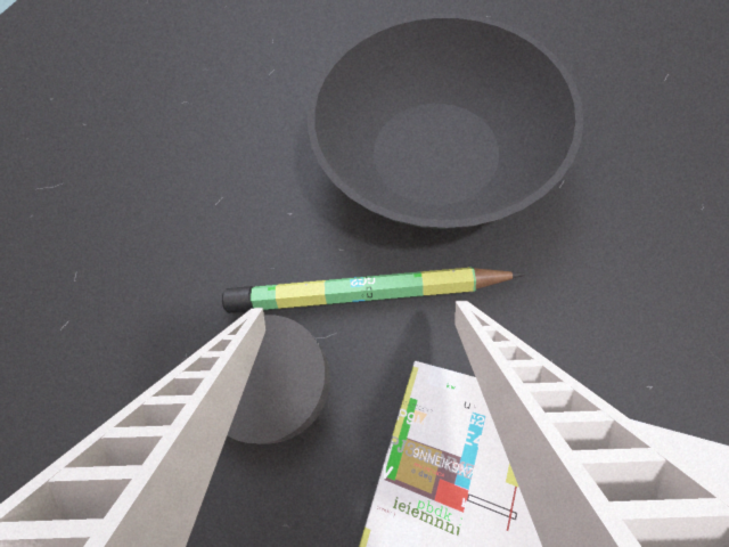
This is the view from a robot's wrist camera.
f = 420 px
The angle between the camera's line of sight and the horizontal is 68°.
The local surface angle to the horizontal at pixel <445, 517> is 16°.
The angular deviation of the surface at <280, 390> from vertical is 90°.
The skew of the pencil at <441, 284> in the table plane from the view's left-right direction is 4°.
